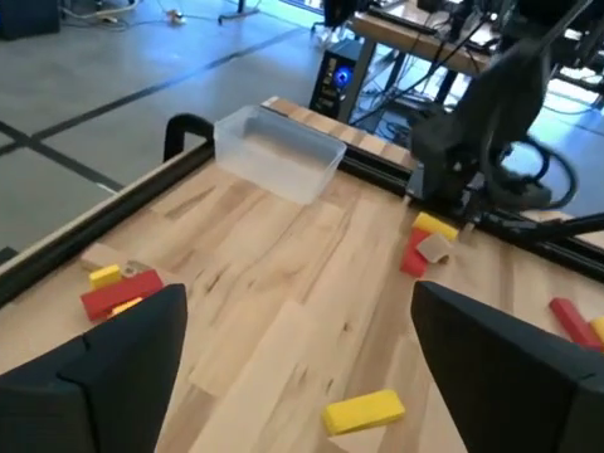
If the wood block at (105, 276) were exchanged with the yellow block at (374, 409), would the wood block at (105, 276) have to travel leftward in the camera's view?
Answer: no
If this photo were rotated 180 degrees, which would then sit nearer the bottom edge, the wood block at (105, 276) or the yellow block at (374, 409)?
Answer: the wood block
If the wood block at (105, 276) tows the yellow block at (374, 409) behind it, which way is the pair heading in the image, right or left?
Answer: left
